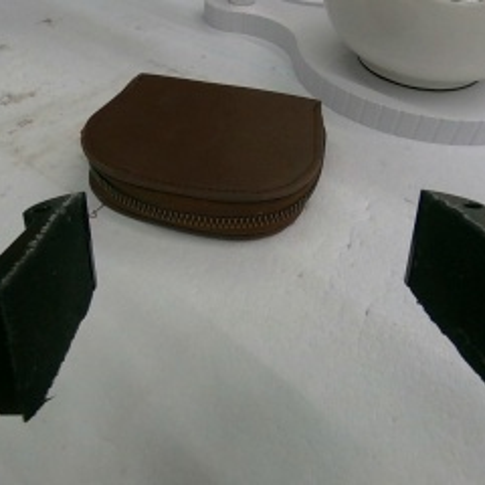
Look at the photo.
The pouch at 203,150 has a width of 10 cm.
